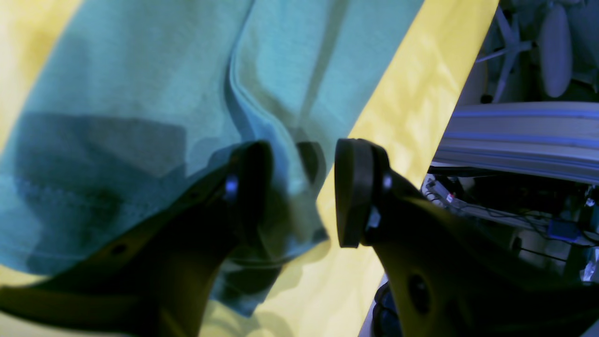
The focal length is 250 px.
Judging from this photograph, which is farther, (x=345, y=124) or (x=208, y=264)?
(x=345, y=124)

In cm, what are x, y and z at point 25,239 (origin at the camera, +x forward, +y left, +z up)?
(8.1, 9.1, -2.2)

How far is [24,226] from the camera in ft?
0.264

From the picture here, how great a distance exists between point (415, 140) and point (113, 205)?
195mm

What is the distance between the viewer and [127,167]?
0.095 m

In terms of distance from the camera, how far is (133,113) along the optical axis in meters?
0.093

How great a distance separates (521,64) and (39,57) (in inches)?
88.45

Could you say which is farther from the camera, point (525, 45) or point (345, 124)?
point (525, 45)

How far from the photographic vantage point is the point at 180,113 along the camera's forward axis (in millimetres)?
104

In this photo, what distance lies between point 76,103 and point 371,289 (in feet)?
0.724

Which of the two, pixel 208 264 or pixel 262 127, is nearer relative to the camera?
pixel 208 264

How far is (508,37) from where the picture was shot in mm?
1490

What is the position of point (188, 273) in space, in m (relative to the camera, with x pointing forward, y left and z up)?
(0.074, 0.034, -0.030)

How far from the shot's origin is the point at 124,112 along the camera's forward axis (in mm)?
91

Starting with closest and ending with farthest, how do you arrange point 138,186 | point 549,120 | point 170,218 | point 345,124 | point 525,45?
point 170,218 < point 138,186 < point 345,124 < point 549,120 < point 525,45

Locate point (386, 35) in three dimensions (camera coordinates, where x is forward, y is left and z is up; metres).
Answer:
(0.162, -0.053, 0.087)

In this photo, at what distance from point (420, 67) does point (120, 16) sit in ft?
0.594

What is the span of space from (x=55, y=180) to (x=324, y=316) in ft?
0.578

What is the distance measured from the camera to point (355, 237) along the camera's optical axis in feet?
0.305

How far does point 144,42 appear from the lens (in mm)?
96

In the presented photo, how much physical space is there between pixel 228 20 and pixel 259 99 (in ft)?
0.119

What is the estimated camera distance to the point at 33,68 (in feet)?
0.276

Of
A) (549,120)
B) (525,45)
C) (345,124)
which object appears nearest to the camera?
(345,124)
